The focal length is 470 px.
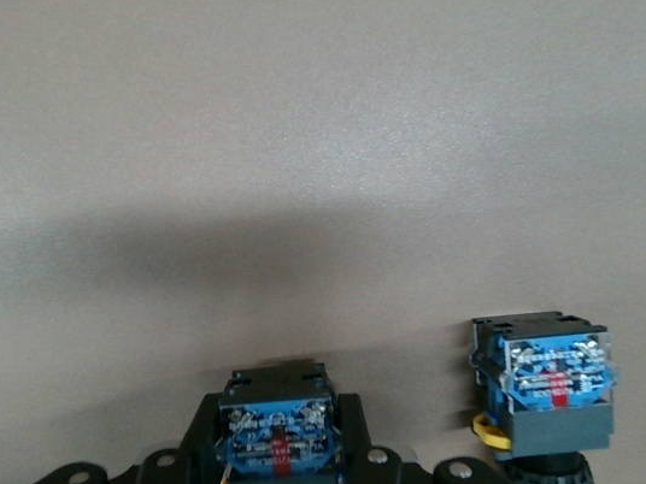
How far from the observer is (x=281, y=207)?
160mm

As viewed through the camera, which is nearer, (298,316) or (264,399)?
(264,399)

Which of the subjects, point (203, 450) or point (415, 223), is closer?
point (203, 450)

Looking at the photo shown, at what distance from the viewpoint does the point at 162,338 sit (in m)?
0.162

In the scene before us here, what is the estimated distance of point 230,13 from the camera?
0.154 meters

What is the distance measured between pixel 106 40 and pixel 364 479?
0.154m

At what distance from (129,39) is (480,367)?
6.34 inches

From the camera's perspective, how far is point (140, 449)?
16.5 cm

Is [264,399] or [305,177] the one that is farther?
[305,177]

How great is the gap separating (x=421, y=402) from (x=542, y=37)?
134 millimetres

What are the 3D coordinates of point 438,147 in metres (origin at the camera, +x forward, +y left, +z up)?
(0.161, -0.039, 0.032)

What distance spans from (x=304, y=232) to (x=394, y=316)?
4.3 centimetres

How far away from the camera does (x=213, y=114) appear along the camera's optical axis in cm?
15.7

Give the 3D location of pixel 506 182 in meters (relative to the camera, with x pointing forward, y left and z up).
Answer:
(0.163, -0.064, 0.021)

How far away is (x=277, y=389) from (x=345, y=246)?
53mm

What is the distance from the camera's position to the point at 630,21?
0.526ft

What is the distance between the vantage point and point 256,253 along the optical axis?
0.529 ft

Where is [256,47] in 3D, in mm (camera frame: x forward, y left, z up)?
(155, 22, 65)

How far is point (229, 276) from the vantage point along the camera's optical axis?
16.1 centimetres

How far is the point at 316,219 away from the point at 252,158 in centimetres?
3.0

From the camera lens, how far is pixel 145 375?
0.534 ft
